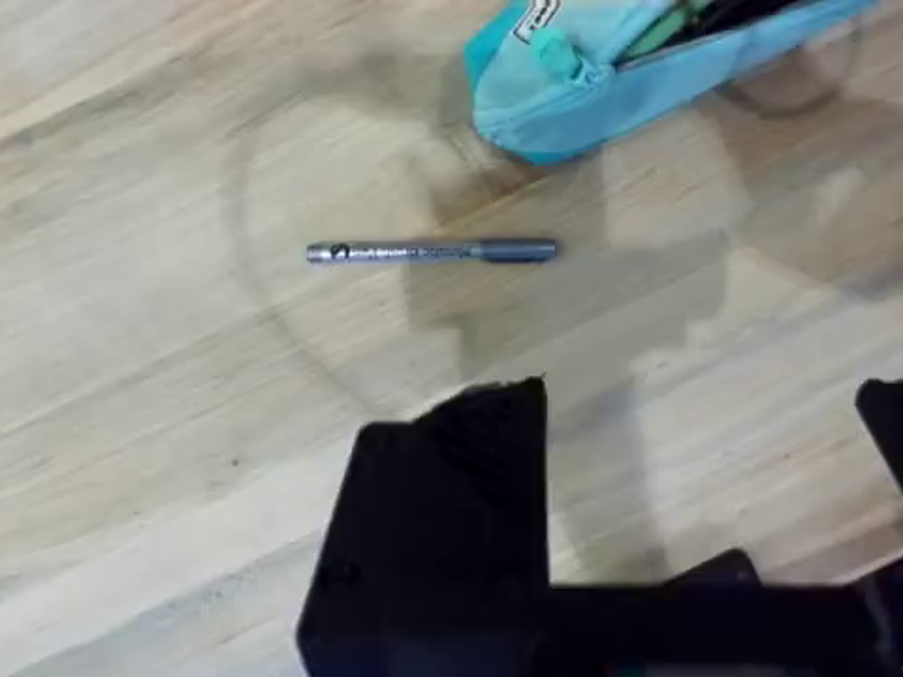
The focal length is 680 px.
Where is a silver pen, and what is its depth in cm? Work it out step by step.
Location: (431, 252)
Endpoints: (307, 251), (559, 249)
Span in pixels = sqrt((559 - 307)^2 + (251 - 249)^2) = 252 px
Physical span: about 14.4 cm
Distance = focal length * physical span / span in pixels = 680 * 14.4 / 252 = 38.9 cm
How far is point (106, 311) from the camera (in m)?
0.39
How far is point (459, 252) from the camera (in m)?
0.40
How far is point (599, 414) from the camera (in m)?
0.44
